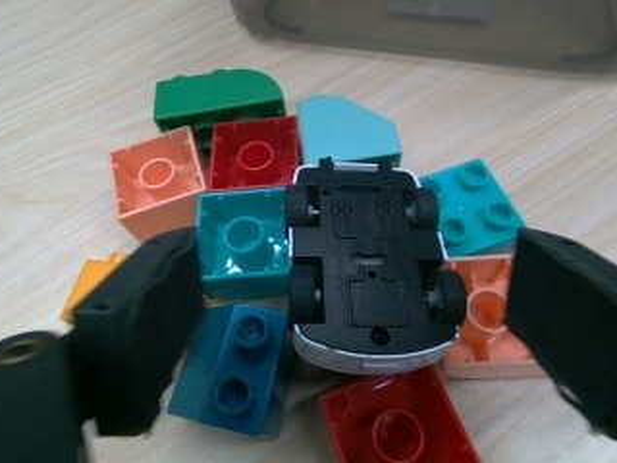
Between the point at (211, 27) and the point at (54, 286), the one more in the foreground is the point at (54, 286).
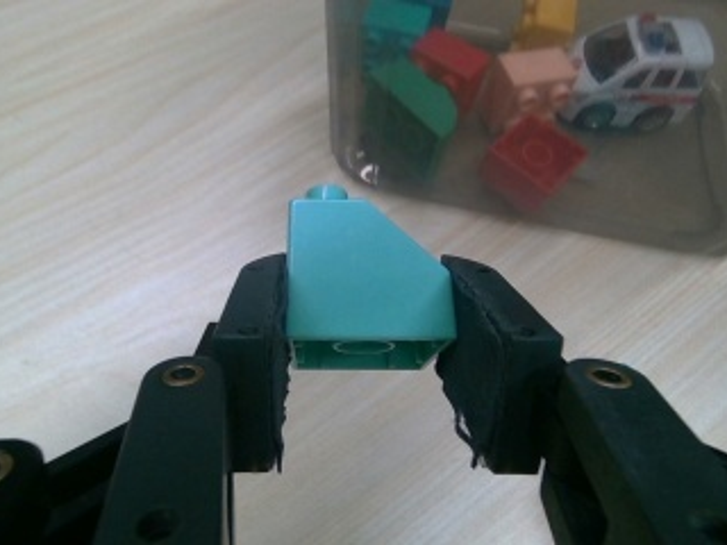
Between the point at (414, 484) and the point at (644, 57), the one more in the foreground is the point at (644, 57).
